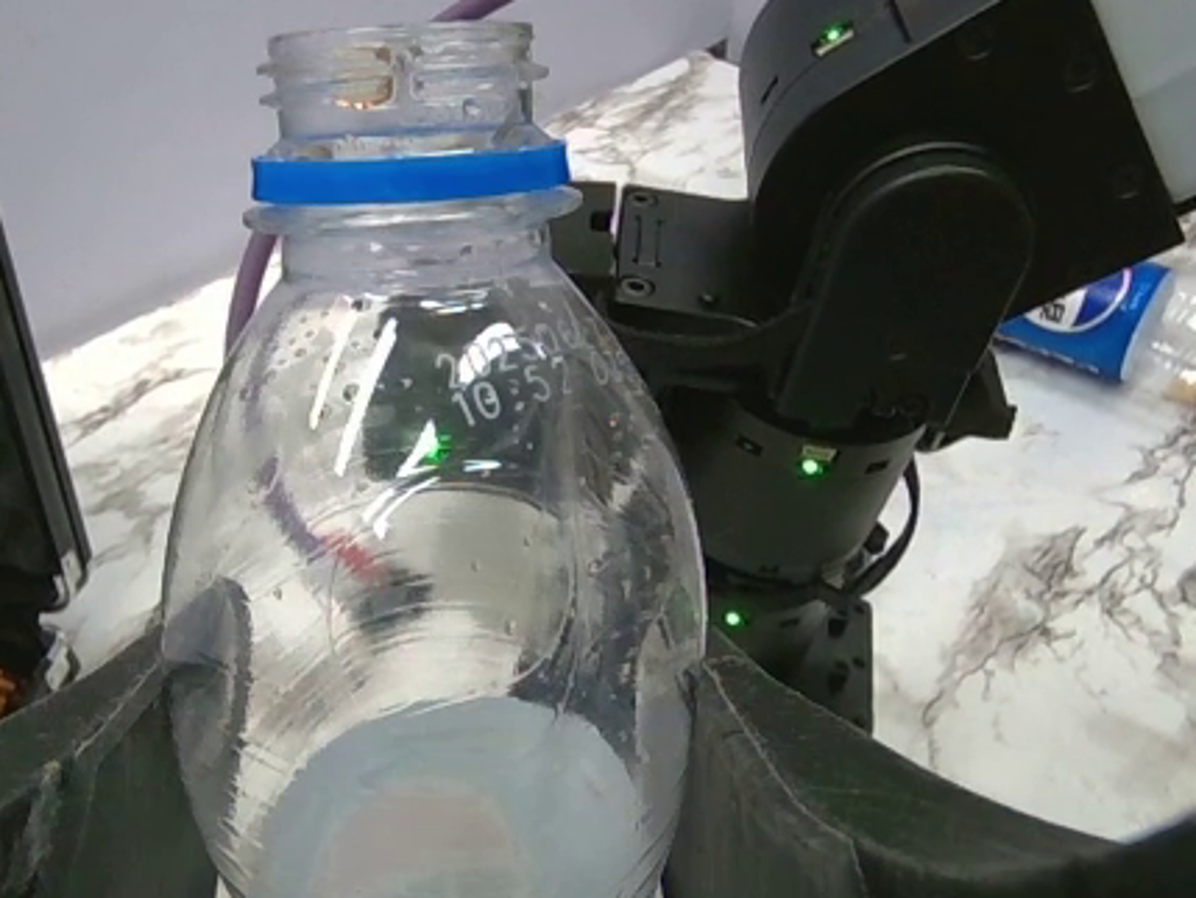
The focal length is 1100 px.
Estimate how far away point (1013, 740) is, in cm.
40.9
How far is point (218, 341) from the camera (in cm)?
65.9
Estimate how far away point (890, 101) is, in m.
0.180
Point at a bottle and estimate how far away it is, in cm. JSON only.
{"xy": [433, 581], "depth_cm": 9.7}
